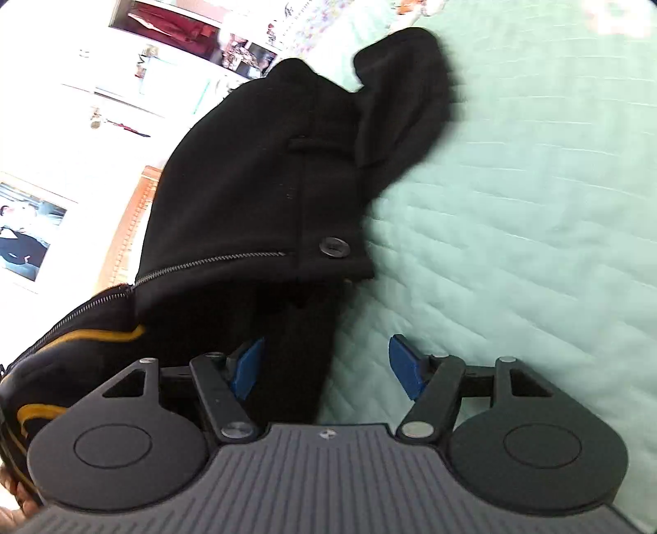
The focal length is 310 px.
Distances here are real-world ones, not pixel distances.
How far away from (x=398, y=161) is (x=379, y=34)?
0.975 feet

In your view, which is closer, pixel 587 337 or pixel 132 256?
pixel 587 337

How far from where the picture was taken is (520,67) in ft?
0.429

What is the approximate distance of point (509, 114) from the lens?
135mm

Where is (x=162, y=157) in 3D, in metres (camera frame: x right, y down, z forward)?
(-1.407, -0.938, 2.158)

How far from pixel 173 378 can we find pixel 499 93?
0.215m

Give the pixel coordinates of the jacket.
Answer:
(263, 185)

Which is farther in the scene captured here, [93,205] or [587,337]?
[93,205]

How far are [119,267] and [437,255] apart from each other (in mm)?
1993

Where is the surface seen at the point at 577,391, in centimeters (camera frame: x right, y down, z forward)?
(8.4, 4.1, 7.3)

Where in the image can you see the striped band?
(102, 335)

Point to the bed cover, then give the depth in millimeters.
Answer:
(513, 206), 123 millimeters

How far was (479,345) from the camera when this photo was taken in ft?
0.389

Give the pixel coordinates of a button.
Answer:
(334, 247)

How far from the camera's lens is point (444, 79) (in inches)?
7.50

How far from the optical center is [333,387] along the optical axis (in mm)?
200

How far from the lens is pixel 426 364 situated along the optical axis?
93 millimetres

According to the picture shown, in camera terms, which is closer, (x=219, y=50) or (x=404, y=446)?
(x=404, y=446)

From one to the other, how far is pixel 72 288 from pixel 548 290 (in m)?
2.174

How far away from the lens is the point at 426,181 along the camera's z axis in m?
0.185

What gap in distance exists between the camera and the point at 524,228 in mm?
115
